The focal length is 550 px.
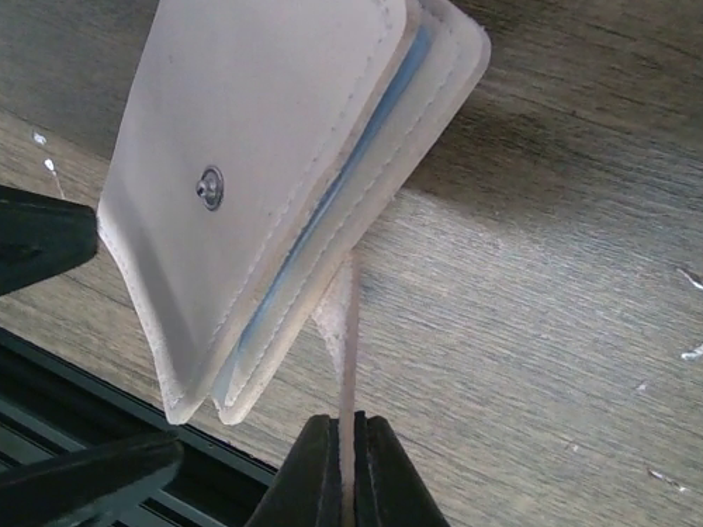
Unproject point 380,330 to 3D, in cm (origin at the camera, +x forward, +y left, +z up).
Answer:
(15.5, -0.8, -1.9)

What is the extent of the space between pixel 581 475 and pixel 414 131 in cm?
11.7

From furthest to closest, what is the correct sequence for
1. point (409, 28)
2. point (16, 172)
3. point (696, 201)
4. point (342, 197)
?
point (16, 172)
point (696, 201)
point (342, 197)
point (409, 28)

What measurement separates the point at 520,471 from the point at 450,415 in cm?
2.6

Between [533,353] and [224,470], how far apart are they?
133 millimetres

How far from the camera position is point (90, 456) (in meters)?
0.091

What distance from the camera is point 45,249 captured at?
12.5cm

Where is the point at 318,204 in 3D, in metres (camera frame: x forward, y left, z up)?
(0.093, 0.006, 0.010)

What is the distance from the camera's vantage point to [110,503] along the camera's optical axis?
0.094 meters

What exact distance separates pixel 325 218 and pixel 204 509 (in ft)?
0.576

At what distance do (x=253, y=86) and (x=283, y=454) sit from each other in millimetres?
139

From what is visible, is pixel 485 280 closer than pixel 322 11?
No

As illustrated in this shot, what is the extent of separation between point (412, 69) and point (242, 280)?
48 millimetres

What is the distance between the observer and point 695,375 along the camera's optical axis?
0.421 ft

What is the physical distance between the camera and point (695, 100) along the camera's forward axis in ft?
0.344

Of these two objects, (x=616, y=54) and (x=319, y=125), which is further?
(x=616, y=54)

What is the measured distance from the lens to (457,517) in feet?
0.577

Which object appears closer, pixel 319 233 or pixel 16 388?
pixel 319 233

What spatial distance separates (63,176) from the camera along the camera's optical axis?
0.563 feet

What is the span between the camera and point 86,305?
0.195 m

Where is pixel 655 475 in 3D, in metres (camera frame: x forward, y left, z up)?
(0.144, -0.079, -0.055)

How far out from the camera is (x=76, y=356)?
21.1 centimetres

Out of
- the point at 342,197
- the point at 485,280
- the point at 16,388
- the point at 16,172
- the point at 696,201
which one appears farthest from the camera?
the point at 16,388
